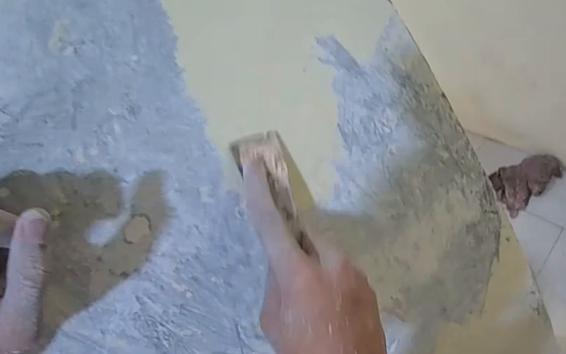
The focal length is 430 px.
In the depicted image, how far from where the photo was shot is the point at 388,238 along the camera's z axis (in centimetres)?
43.1

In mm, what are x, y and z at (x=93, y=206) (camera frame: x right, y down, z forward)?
(-117, 13, 247)

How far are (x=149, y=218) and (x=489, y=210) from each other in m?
0.46

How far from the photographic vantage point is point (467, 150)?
1.509ft

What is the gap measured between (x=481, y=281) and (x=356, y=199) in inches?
14.64

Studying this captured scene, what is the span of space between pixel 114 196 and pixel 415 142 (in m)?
0.28

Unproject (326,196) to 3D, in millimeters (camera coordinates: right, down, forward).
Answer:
(36, 16, 358)

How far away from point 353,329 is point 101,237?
0.17m

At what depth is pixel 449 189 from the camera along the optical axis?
1.534ft

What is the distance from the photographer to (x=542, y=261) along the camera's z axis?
5.867 feet

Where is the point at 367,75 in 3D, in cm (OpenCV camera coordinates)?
(6.5, -8.2, 33.7)

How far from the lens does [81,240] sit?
0.25 m

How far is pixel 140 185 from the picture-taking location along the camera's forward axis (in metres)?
0.26

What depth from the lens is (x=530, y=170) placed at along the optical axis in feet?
6.29

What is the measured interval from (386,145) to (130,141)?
22.4 centimetres

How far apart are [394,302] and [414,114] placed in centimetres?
22.7

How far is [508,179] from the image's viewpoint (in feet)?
6.74

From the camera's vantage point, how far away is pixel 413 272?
18.92 inches
